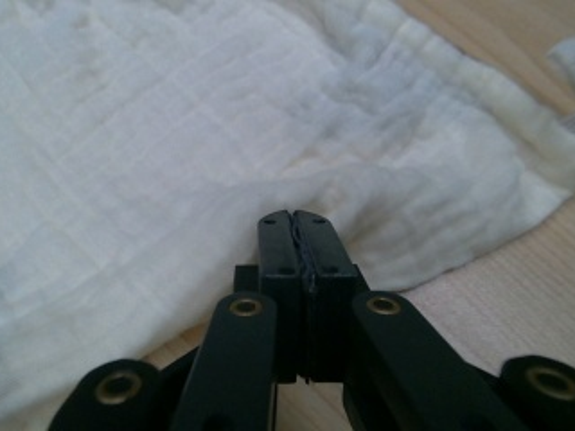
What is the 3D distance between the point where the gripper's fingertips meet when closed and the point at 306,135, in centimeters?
3.8

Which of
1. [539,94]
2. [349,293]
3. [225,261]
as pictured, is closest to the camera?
[349,293]

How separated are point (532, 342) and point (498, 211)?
40 millimetres

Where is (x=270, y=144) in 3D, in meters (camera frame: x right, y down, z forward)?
(-0.006, -0.023, 0.128)

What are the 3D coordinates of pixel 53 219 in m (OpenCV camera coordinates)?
(-0.068, 0.001, 0.108)

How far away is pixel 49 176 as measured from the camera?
0.131m

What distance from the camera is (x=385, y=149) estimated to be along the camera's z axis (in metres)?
0.127

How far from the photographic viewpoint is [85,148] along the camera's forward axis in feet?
0.444

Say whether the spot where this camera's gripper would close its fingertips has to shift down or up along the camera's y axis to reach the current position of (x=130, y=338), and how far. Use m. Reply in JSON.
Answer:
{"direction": "down", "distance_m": 0.023}

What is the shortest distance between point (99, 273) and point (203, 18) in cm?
12.0

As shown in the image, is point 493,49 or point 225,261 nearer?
point 225,261

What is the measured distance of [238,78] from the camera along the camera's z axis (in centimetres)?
14.8

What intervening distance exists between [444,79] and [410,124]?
1.16 inches

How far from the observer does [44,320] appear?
0.090 metres

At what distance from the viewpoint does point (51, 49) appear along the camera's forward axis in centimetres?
15.5

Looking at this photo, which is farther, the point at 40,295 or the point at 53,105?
the point at 53,105

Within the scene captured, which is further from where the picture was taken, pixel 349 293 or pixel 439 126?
pixel 439 126

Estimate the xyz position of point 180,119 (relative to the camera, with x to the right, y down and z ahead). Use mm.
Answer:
(-40, -36, 142)

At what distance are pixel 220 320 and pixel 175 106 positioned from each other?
0.103m

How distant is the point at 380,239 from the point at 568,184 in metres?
0.077

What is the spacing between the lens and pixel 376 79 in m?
0.145

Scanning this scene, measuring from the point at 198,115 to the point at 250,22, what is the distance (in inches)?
2.17

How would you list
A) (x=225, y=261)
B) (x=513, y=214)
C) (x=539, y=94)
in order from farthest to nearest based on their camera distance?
(x=539, y=94) > (x=513, y=214) > (x=225, y=261)

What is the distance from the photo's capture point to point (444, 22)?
0.165 m

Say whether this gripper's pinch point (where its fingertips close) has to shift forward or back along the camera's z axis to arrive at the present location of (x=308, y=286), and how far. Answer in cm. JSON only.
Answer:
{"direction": "back", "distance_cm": 3.5}

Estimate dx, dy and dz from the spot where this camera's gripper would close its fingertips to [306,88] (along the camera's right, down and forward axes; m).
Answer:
(0.006, -0.052, 0.030)

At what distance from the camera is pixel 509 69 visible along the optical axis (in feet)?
0.511
